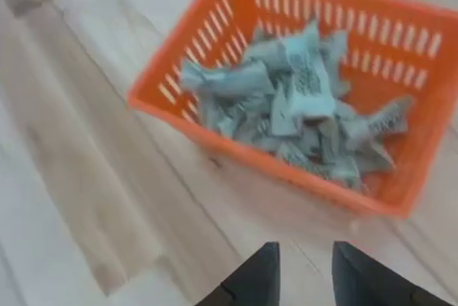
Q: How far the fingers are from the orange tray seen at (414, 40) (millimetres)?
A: Roughly 149 millimeters.
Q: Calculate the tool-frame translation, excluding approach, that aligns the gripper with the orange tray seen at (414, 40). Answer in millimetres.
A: Right: 67 millimeters, then up: 68 millimeters.
